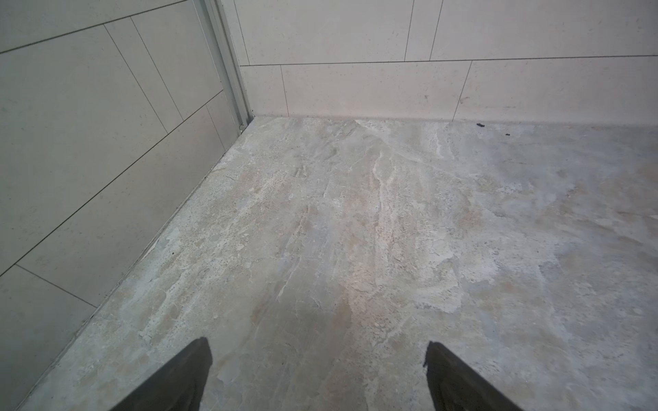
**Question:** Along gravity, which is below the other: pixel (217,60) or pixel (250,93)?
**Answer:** pixel (250,93)

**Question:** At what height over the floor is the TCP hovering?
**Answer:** 9.0 cm

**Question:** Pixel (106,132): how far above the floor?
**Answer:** 8.9 cm

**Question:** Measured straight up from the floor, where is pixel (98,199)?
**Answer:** 4.5 cm

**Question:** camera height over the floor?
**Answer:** 19.3 cm

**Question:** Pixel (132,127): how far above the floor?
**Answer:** 8.0 cm

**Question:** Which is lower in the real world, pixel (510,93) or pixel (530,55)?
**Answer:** pixel (510,93)

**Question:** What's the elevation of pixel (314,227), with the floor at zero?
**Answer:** 0.0 cm

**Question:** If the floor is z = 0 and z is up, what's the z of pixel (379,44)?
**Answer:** 9.4 cm

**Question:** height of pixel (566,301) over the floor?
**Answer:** 0.0 cm

